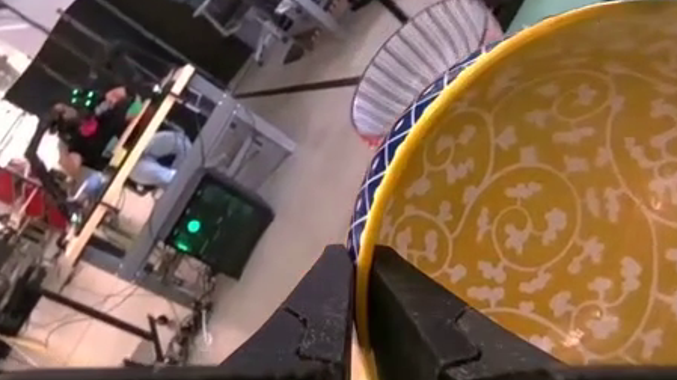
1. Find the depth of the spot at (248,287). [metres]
2.758 m
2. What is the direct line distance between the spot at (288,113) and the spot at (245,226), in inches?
46.5 in
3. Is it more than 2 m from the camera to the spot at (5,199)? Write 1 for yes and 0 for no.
1
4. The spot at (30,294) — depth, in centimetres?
263.5 cm
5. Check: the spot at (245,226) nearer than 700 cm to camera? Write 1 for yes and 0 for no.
1
